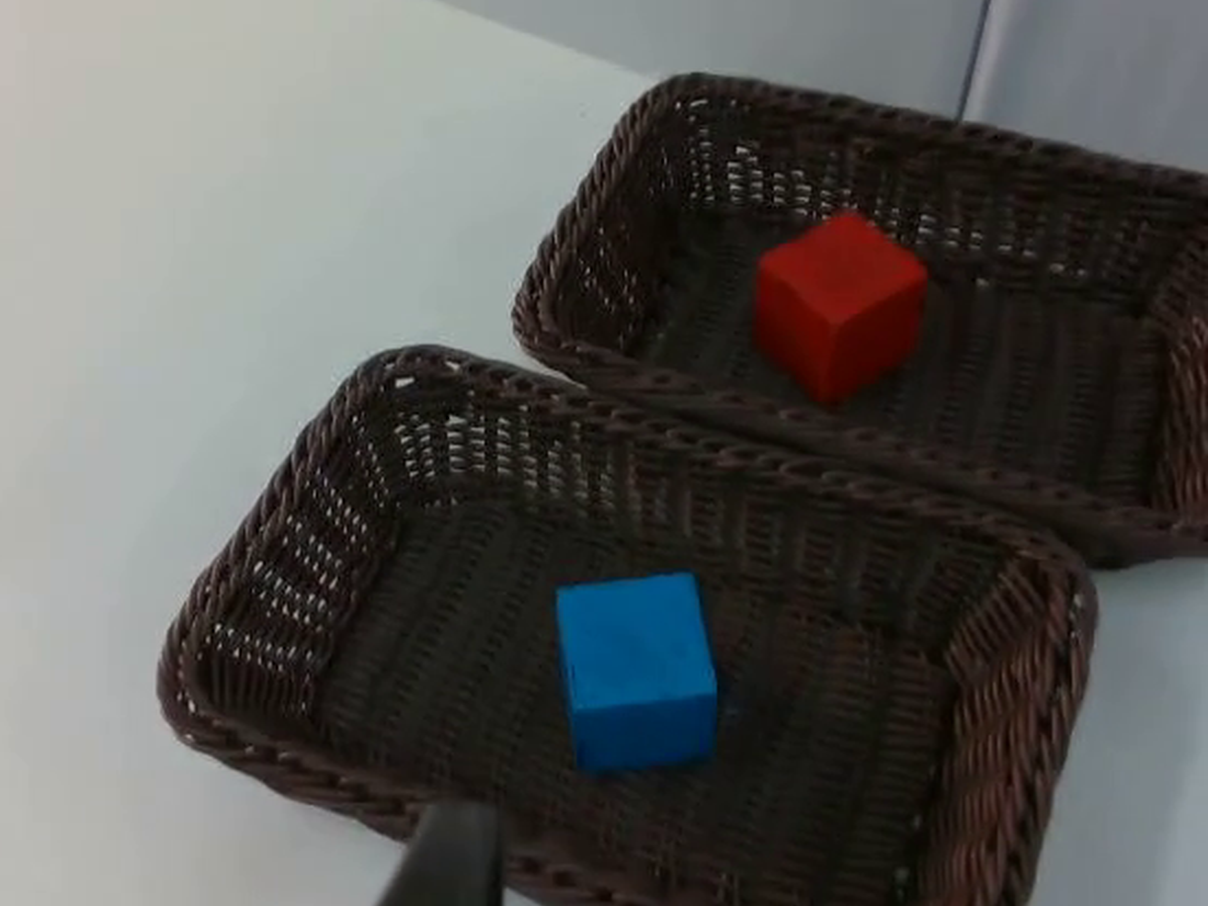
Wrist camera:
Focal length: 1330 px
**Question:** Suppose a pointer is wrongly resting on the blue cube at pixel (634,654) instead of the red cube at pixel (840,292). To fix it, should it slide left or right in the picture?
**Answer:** Right.

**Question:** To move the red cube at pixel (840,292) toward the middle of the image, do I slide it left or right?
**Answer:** Left.

